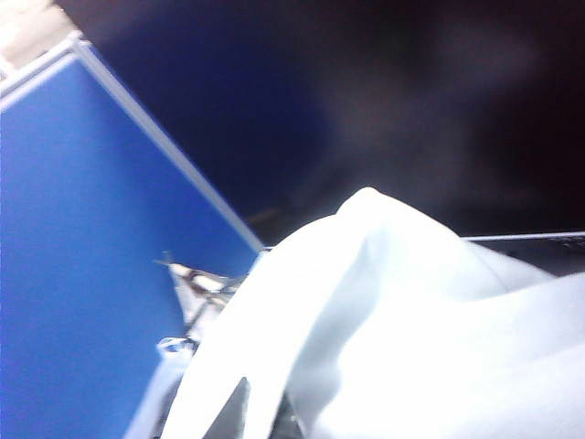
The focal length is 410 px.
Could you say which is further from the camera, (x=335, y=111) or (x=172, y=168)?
(x=172, y=168)

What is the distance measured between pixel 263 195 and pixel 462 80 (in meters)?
0.255

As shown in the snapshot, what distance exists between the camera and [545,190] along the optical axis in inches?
11.04

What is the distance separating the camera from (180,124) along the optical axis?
439mm

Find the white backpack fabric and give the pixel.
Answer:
(410, 321)

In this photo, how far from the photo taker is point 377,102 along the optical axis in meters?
0.294

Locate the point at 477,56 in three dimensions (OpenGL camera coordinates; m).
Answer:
(0.101, 0.091, -0.236)

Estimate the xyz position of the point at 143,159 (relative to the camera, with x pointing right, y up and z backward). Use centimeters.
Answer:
(-23.6, 8.9, -63.6)

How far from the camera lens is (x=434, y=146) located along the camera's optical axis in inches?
11.73

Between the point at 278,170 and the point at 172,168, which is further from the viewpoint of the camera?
the point at 172,168

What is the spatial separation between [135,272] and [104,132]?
20.6 centimetres

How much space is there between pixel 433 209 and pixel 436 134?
78 millimetres

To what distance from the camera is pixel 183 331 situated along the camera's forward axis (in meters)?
0.652

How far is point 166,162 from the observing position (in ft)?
2.181

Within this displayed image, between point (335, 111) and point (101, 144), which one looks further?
point (101, 144)

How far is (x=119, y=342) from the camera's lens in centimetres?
58.0

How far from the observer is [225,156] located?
44.1cm

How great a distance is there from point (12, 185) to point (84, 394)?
0.279 meters
